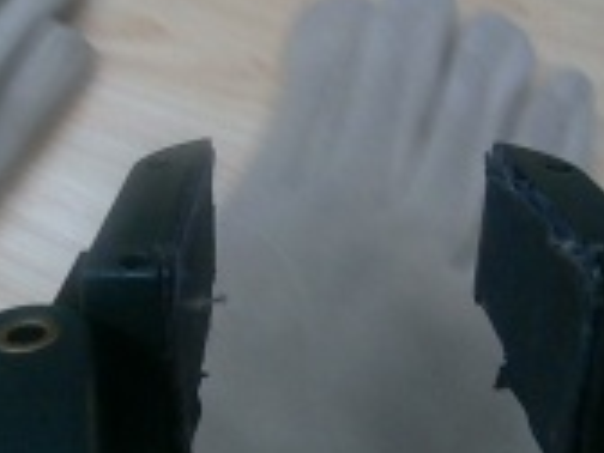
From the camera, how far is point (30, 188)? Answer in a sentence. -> Its depth is about 20.2 cm.
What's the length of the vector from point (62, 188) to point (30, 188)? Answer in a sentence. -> The distance is about 0.9 cm.
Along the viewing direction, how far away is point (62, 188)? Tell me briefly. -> 20.2 cm.
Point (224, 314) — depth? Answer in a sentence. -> The camera is 16.7 cm from point (224, 314).
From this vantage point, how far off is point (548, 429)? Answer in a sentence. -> The depth is 8.3 cm.
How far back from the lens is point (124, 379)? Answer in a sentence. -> It's about 7.6 cm away.
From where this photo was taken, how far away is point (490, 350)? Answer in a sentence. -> Point (490, 350) sits about 16.6 cm away.
